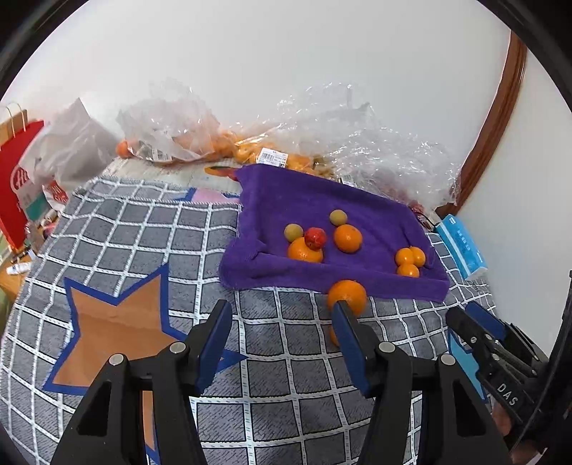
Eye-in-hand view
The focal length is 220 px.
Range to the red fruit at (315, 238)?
The depth is 22.8 cm.
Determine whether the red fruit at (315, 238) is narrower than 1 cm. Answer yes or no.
No.
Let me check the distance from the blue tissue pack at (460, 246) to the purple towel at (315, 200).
Roughly 35.4 cm.
